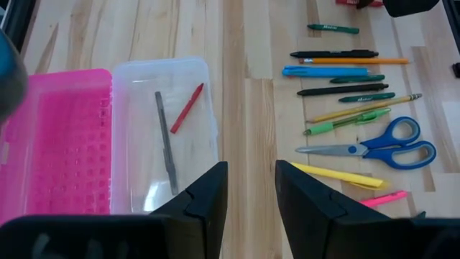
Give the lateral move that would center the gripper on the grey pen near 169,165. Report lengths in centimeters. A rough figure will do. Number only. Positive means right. -10
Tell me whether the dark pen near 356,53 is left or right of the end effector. right
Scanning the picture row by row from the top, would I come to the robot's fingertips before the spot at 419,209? yes
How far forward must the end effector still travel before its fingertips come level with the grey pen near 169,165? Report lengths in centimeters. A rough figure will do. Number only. 19
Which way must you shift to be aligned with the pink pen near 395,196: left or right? right
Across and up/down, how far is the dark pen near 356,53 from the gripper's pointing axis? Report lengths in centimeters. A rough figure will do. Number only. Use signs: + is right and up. (19, 5)
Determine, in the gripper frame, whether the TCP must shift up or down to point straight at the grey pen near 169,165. down
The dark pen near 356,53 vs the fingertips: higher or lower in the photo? higher
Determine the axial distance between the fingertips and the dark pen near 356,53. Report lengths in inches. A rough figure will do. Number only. 12
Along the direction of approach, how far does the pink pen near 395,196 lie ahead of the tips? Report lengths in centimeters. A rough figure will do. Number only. 17
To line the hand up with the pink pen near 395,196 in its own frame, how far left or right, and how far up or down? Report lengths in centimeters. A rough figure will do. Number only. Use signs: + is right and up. (21, -13)
